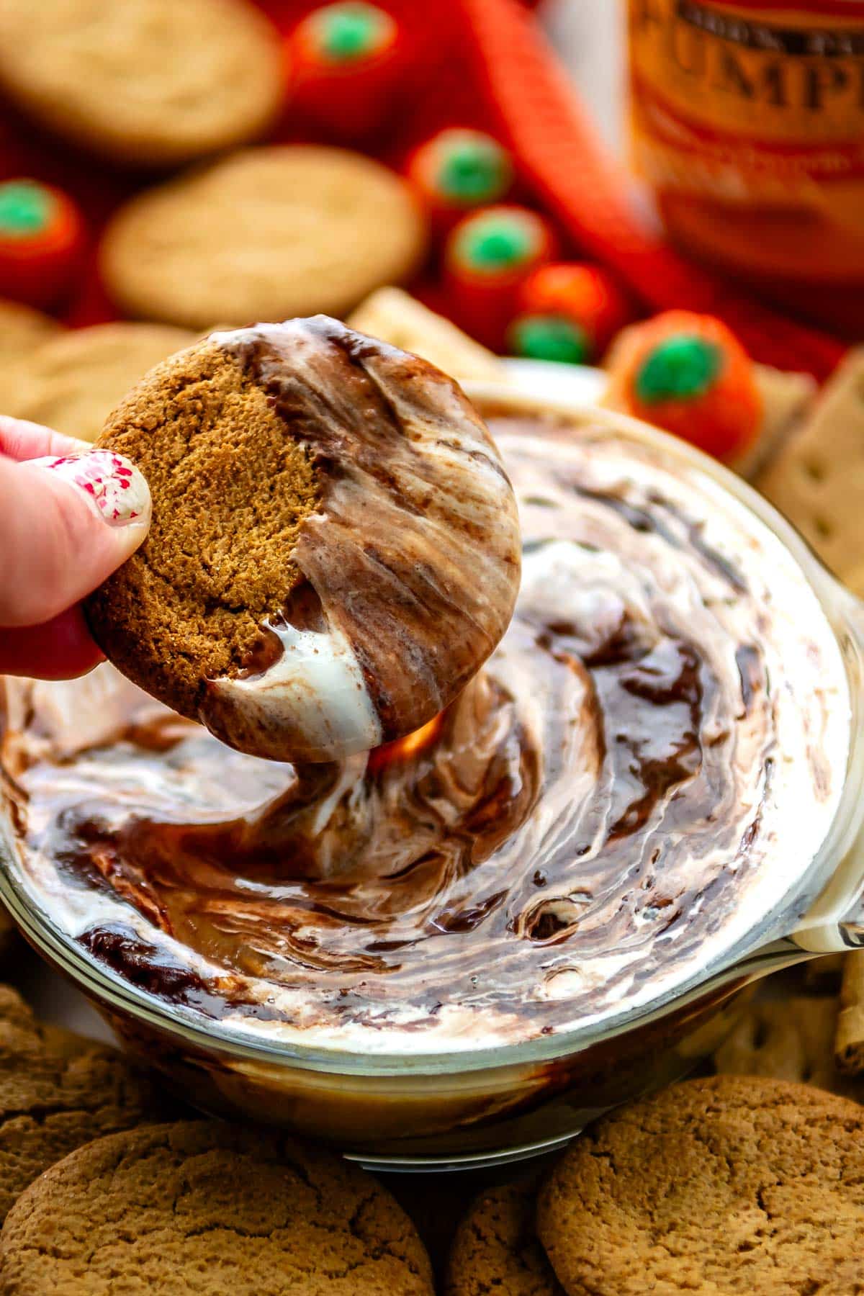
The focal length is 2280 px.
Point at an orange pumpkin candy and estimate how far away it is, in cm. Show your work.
Pixel: (688, 381)
Opposite edges: (619, 335), (758, 430)
Size in the image = sqrt((758 - 619)^2 + (430 - 335)^2) = 168 px
Actual size: about 2.5 cm
Depth = focal length * actual size / size in the image = 2280 * 2.5 / 168 = 33.9 cm
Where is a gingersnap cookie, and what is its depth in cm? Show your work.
Pixel: (307, 542)
Opposite edges: (291, 320), (327, 759)
Size in the image = sqrt((327 - 291)^2 + (759 - 320)^2) = 440 px
Actual size: about 4.6 cm
Depth = focal length * actual size / size in the image = 2280 * 4.6 / 440 = 23.8 cm
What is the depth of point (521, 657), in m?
0.277
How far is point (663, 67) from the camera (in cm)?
35.5
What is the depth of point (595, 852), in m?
0.258
